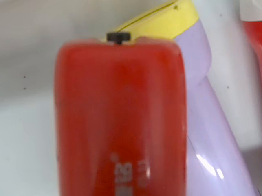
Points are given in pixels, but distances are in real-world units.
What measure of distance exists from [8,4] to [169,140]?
0.061 metres

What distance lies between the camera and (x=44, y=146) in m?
0.149

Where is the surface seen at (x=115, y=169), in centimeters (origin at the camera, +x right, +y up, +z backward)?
(-0.4, -1.6, -6.7)

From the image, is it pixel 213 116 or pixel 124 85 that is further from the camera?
pixel 213 116

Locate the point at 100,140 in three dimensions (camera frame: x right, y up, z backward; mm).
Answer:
(-7, -9, -67)

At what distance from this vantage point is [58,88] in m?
0.069

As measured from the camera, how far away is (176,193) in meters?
0.074

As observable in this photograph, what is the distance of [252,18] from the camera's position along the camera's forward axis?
12.9 centimetres

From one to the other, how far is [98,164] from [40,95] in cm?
8.7

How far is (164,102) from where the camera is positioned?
68mm

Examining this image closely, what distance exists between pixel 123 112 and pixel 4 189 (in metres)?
0.115

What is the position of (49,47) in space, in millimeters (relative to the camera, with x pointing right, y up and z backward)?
(-42, 25, -137)

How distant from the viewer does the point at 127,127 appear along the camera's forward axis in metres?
0.066

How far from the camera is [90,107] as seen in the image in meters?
0.066

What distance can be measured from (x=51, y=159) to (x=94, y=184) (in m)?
0.090

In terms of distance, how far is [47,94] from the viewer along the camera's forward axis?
0.144m

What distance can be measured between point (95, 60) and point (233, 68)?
0.116 meters

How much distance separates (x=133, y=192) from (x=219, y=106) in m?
0.075

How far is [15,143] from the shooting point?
14.6 centimetres
